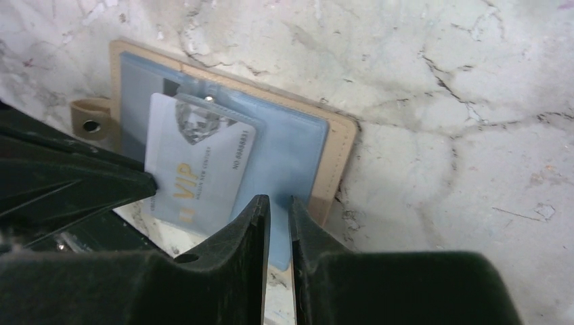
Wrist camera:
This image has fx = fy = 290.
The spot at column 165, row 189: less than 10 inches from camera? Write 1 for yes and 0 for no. 1
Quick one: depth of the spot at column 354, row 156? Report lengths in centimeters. 14.4 centimeters
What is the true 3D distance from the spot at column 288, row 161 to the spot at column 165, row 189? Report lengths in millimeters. 78 millimeters
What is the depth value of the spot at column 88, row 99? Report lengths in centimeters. 20.2 centimeters
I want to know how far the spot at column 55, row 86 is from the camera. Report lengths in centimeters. 22.2 centimeters
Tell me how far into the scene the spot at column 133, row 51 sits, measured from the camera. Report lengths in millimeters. 178 millimeters
